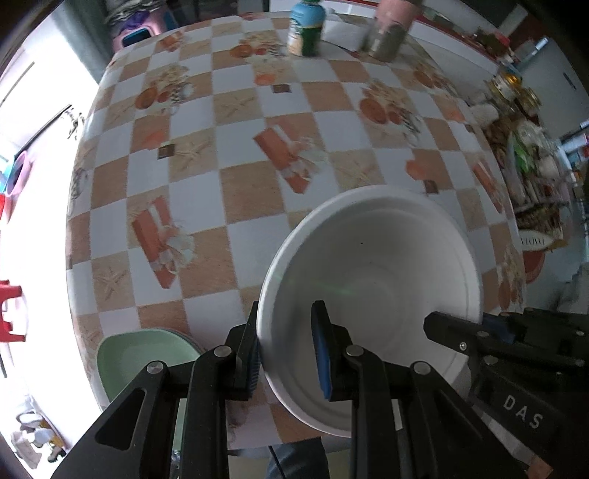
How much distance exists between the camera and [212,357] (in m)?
0.073

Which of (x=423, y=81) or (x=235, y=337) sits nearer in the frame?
(x=235, y=337)

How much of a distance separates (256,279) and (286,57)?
0.335 meters

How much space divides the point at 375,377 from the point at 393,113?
13.12 inches

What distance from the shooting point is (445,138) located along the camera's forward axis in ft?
0.866

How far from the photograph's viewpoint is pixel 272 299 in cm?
9.8

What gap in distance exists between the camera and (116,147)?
22.3 cm

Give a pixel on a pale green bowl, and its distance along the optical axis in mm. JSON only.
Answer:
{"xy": [144, 357], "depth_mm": 178}

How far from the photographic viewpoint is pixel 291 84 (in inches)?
9.95

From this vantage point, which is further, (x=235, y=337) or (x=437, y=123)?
(x=437, y=123)

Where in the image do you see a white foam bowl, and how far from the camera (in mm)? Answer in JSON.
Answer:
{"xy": [372, 279], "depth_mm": 135}

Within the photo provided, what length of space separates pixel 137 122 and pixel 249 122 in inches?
6.69

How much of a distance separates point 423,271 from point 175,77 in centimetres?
40.3

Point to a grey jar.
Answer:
(388, 40)

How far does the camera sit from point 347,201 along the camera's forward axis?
0.099m

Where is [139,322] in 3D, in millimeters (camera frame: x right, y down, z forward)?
(-167, 79, 202)

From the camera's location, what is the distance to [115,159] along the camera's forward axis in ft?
0.725

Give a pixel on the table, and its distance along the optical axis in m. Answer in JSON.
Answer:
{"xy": [257, 165], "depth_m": 0.235}

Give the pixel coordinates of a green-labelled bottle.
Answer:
[305,29]

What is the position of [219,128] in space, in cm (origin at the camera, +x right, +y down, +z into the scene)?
(-8.5, -14.8, 23.8)

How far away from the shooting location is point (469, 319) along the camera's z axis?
0.102 metres

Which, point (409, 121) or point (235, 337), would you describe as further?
point (409, 121)
